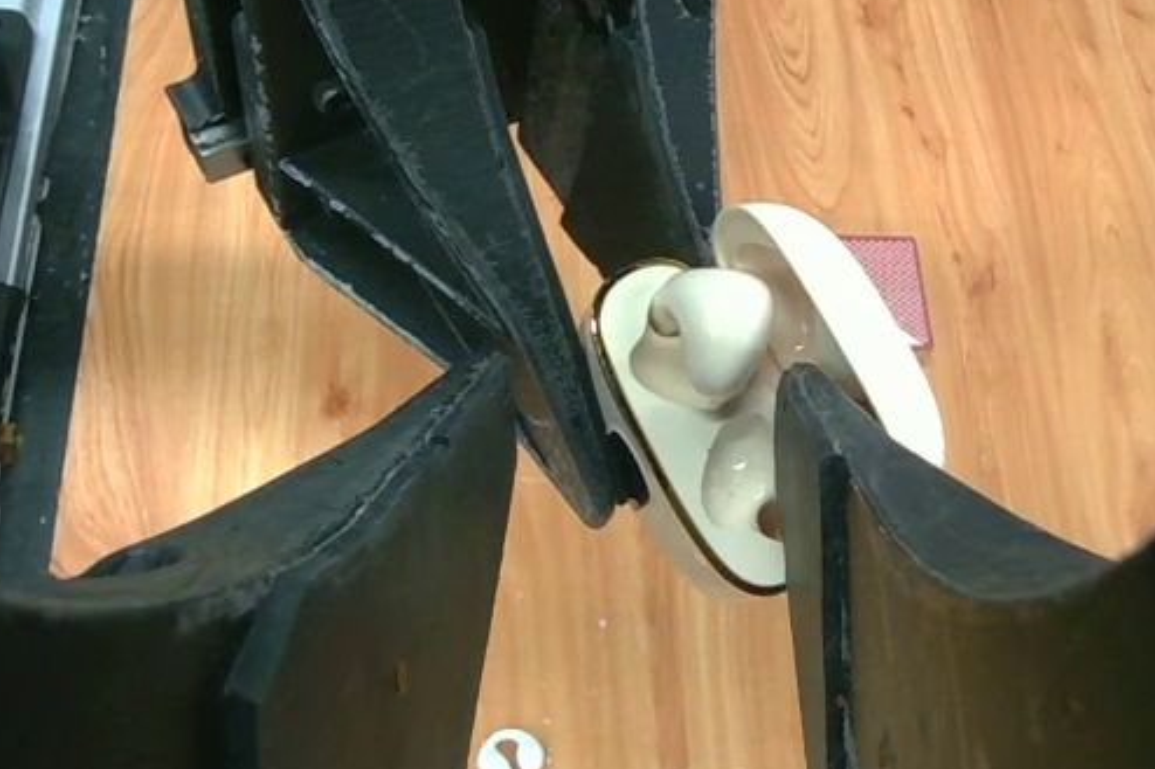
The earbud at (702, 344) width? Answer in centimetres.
1.8 centimetres, roughly.
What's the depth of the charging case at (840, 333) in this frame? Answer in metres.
Somewhere near 0.138 metres.
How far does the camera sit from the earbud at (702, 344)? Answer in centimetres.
14.1 centimetres, roughly.
